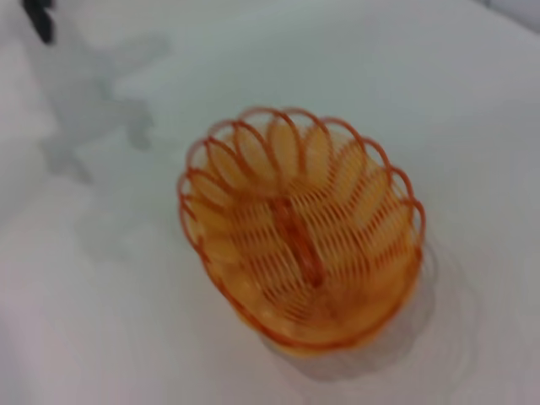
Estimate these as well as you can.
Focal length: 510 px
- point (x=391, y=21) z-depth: 55cm
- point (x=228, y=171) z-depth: 37cm
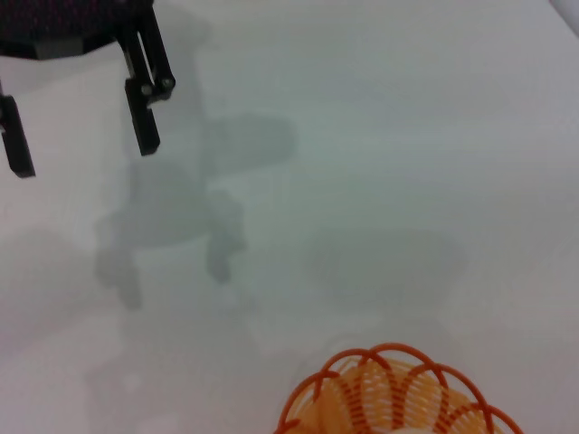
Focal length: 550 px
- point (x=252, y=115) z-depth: 46cm
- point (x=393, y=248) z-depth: 39cm
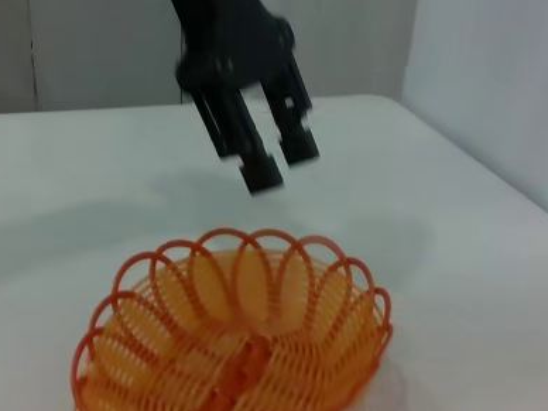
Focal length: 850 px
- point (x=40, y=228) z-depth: 59cm
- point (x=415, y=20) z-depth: 87cm
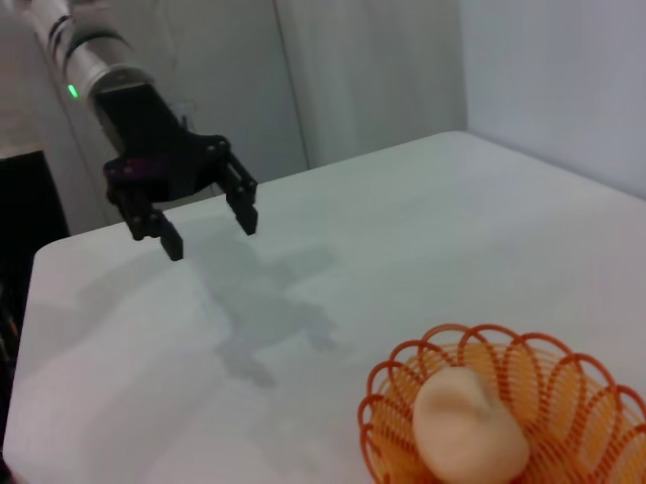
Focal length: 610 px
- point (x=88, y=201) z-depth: 166cm
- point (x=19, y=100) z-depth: 150cm
